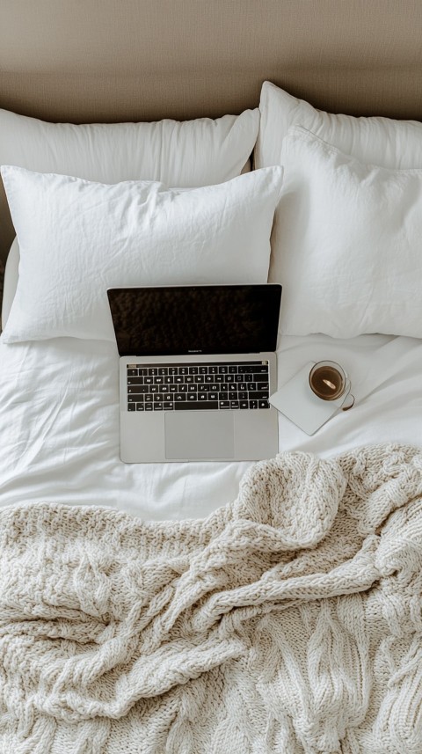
[request] Give the 3D distance separating the white notebook @ (304, 402) and the laptop keyboard @ (198, 387). Measure in metres. No need to be exact. Reply in plain English.
[reply] The distance from the white notebook @ (304, 402) to the laptop keyboard @ (198, 387) is 0.2 m.
[request] Quick check: width of the open laptop @ (197, 372)? Measure in metres. No need to be exact. Reply in plain English.
[reply] The true width of the open laptop @ (197, 372) is 0.3 m.
[request] Which has the bigger maximum extent, the dark laptop screen or the laptop trackpad? Reply in plain English.
[reply] For the dark laptop screen versus the laptop trackpad, the larger object is the dark laptop screen.
